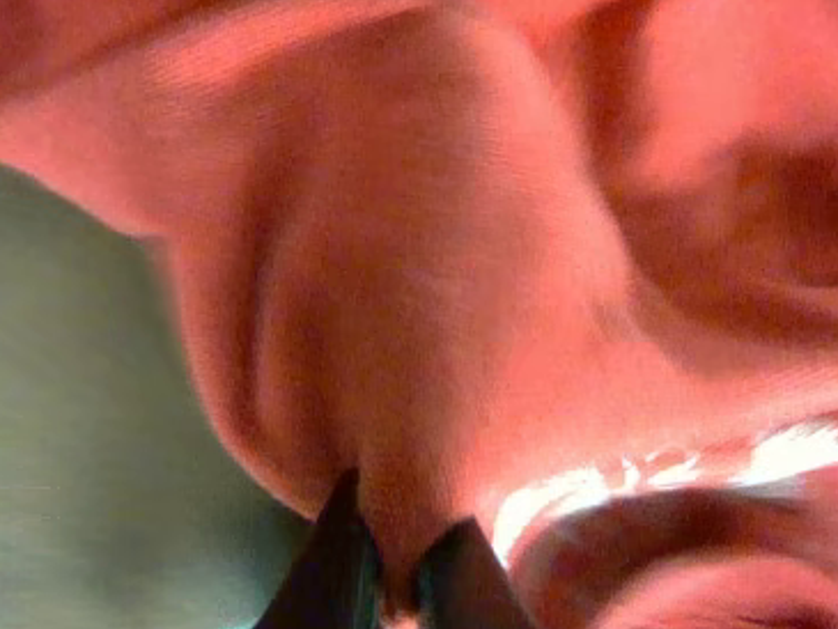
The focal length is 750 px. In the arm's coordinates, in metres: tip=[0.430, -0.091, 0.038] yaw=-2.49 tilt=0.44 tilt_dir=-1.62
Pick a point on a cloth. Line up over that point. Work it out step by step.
Cloth: pixel (598, 134)
Spot straight below the gripper: (329, 396)
Error right in the picture ~ 0.050 m
Error up in the picture ~ 0.049 m
Picture right, in the arm's axes = (cos(yaw), sin(yaw)) = (cos(-2.49), sin(-2.49)) = (-0.795, -0.606)
Picture up, in the arm's axes = (-sin(yaw), cos(yaw)) = (0.606, -0.795)
Move = error right * picture right + error up * picture up = 0.050 * (-0.795, -0.606) + 0.049 * (0.606, -0.795) = (-0.010, -0.069) m
New position = tip + move = (0.430, -0.091) + (-0.010, -0.069) = (0.420, -0.160) m
Distance to move = sqrt((-0.010)**2 + (-0.069)**2) = 0.070 m
Lined up before moving (within 0.02 m)? 0.070 >= 0.02, so no
